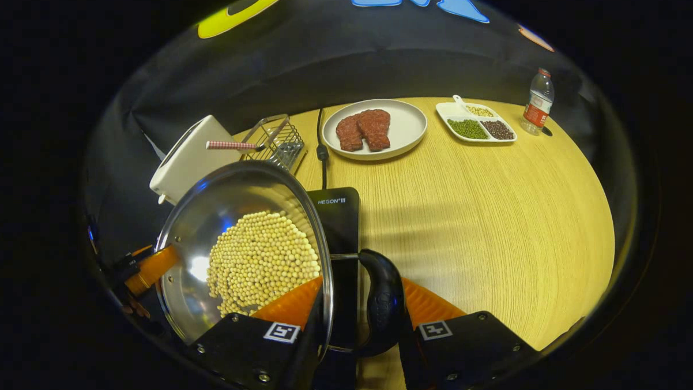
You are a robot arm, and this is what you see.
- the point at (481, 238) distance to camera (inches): 7
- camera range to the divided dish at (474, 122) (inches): 11
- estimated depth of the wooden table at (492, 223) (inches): 7
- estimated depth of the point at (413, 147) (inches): 12
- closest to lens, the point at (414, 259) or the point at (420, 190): point at (414, 259)
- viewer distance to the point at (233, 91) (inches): 15
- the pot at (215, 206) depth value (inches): 8
